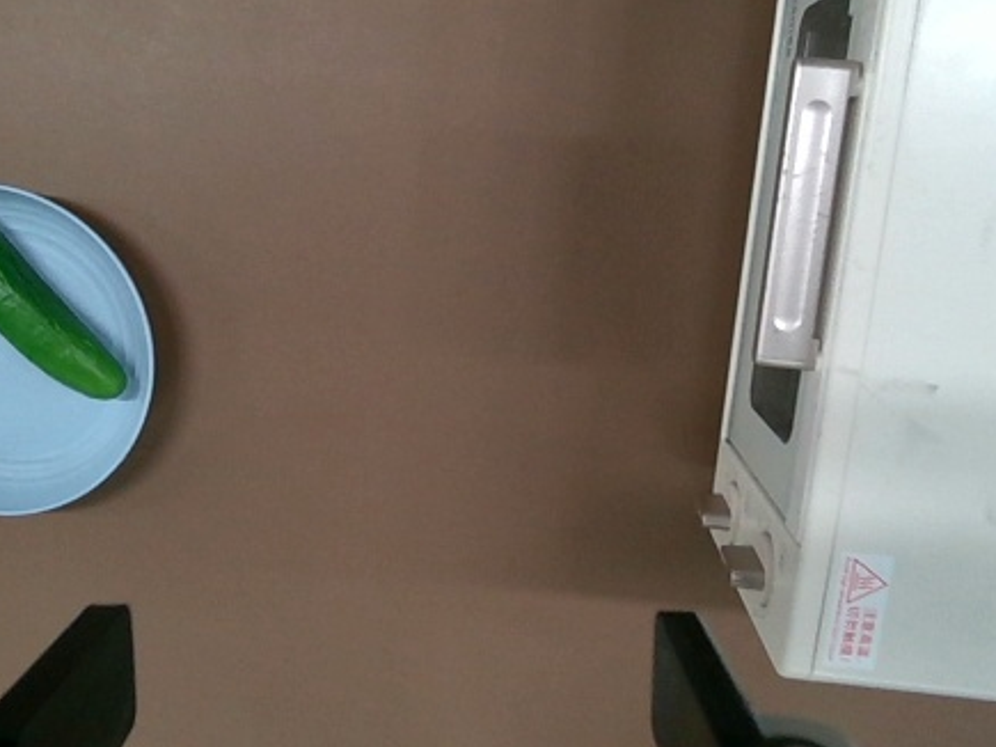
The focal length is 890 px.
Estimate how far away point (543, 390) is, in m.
0.595
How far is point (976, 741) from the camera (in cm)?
61.3
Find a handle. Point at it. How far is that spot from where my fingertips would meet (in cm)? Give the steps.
Where the fingertips would meet: pixel (410, 611), depth ≈ 15.5 cm
Handle: pixel (825, 83), depth ≈ 37.1 cm
Ahead = object depth − fingertip depth = 37.1 − 15.5 = 21.6 cm
Right of the fingertips ≈ 16.1 cm
Down from the fingertips ≈ -14.8 cm
Straight-line distance = √(ahead² + right² + down²) = √(21.6² + 16.1² + (-14.8)²) = 30.7 cm
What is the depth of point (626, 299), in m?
0.581
